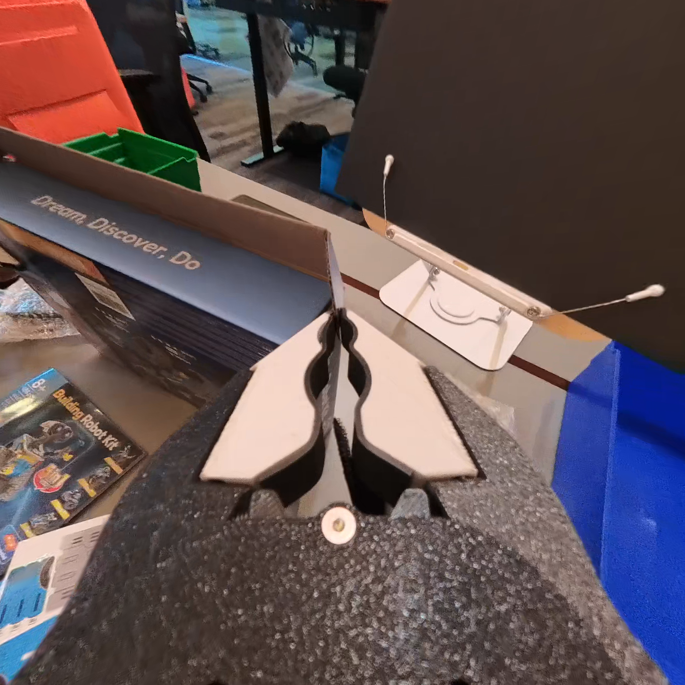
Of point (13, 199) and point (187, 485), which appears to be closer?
point (187, 485)

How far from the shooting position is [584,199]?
0.864 feet

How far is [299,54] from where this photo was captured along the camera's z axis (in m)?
3.939

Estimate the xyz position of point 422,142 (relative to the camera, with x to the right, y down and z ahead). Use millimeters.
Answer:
(93, -232, 332)

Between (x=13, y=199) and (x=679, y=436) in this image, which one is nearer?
(x=13, y=199)

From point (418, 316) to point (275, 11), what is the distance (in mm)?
1938

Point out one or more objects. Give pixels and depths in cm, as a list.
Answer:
- green bin (140, 155): 61.4 cm
- white stand (455, 322): 46.0 cm
- blue bin (630, 445): 35.8 cm

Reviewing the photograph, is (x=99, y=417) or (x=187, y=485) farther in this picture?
(x=99, y=417)

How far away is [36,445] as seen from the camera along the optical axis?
1.011 ft

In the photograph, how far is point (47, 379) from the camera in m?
0.353

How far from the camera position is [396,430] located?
2.91 inches

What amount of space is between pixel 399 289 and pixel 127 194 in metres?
0.396

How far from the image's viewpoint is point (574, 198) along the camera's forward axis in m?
0.267

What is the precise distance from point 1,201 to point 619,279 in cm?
49.7

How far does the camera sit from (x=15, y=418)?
1.060 feet

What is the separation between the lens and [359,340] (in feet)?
0.357

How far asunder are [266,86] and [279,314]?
268.9cm

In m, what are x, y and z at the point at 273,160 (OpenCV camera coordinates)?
(-0.562, -1.480, 2.339)
